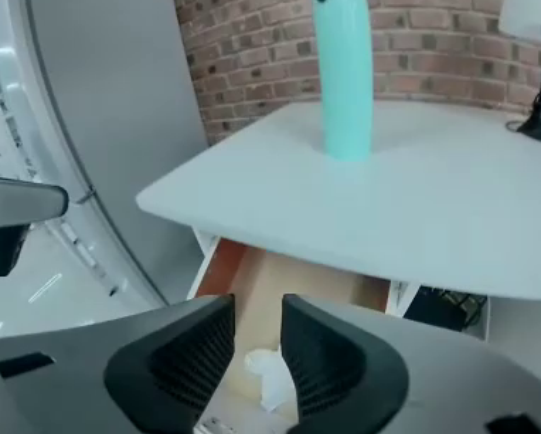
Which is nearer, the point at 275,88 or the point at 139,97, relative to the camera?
the point at 139,97

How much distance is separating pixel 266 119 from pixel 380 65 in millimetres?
364

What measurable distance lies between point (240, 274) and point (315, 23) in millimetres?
423

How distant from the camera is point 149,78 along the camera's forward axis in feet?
1.68

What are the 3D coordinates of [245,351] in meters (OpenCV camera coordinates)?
(-0.040, 0.227, 0.337)

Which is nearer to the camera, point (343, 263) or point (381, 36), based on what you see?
point (343, 263)

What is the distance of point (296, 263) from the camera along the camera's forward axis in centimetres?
40.8

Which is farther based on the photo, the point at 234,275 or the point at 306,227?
the point at 234,275

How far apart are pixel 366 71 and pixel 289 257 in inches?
13.18

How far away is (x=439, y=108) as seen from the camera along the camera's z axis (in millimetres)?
421

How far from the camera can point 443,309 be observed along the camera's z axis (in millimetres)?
397

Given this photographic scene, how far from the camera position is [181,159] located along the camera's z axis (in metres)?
0.71

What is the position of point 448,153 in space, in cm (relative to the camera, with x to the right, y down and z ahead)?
(24.4, -7.9, 23.7)

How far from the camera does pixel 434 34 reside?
1.179 ft

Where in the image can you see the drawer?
(300,282)

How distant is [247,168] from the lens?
0.29 metres

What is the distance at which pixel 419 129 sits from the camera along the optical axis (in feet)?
1.04

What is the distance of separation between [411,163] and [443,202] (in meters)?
0.08
